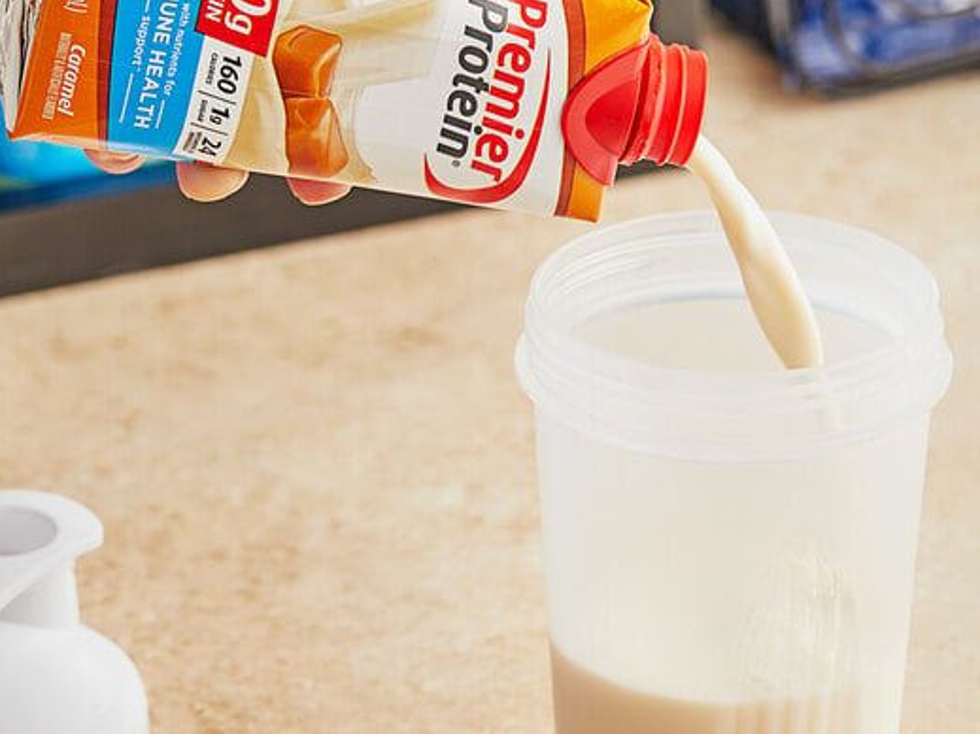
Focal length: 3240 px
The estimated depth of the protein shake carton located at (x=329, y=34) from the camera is 28.5 in.
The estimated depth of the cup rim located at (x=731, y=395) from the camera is 28.5 in.
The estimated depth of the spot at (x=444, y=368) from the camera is 38.5 in.
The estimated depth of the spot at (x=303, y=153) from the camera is 29.2 in.
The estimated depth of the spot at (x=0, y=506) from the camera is 30.2 in.
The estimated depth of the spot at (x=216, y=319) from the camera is 39.9 in.
